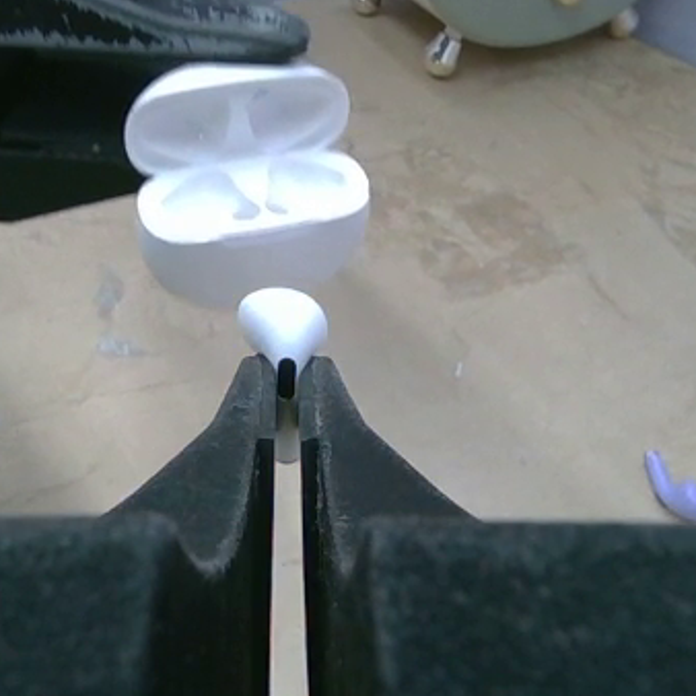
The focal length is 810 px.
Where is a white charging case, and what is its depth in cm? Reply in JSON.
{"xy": [248, 204], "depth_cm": 16.4}
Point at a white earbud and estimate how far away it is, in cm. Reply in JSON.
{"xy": [285, 324], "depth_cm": 14.5}
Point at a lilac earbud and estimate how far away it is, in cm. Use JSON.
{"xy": [682, 499], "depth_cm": 30.0}
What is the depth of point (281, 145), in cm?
17.3
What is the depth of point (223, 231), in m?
0.159
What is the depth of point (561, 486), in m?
0.316
